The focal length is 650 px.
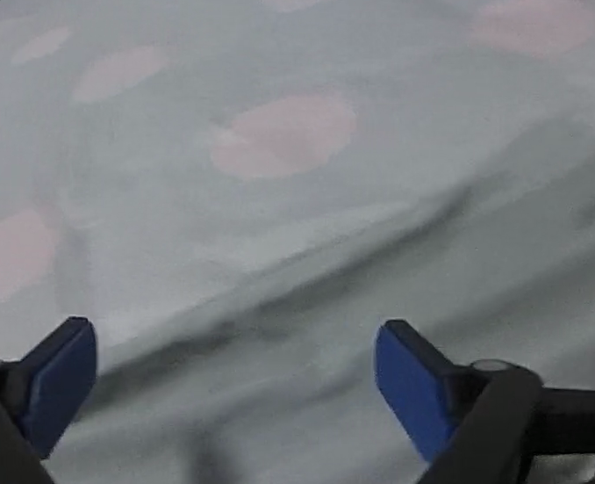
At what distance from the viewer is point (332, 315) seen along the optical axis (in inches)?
8.32

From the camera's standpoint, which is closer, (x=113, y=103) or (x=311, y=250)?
(x=311, y=250)

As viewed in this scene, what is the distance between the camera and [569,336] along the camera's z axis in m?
0.170

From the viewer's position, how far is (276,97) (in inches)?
13.04

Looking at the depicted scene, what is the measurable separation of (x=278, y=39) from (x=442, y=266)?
227mm

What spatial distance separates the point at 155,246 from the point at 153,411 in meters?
0.086

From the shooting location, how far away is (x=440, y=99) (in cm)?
28.6

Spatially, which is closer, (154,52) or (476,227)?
(476,227)

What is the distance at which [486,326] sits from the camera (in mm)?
184

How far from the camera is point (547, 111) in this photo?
25.8 cm

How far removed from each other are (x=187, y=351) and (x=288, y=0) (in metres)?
0.299

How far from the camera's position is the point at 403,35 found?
344 millimetres

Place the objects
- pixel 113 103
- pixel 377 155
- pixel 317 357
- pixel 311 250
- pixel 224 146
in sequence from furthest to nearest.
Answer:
pixel 113 103, pixel 224 146, pixel 377 155, pixel 311 250, pixel 317 357

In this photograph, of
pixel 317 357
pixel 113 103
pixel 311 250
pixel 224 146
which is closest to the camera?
pixel 317 357

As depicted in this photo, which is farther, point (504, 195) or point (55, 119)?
point (55, 119)

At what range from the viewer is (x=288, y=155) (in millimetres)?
290

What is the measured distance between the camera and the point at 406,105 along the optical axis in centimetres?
29.1

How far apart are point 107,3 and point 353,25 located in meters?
0.312

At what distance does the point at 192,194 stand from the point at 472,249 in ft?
0.429

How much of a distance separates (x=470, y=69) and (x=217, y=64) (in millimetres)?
159

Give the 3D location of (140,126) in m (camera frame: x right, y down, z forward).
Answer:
(-0.087, -0.063, 0.353)

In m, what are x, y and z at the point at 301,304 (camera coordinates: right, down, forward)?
(0.001, 0.021, 0.217)

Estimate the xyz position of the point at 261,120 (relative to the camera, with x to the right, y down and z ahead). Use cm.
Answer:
(-1.8, -5.9, 31.8)
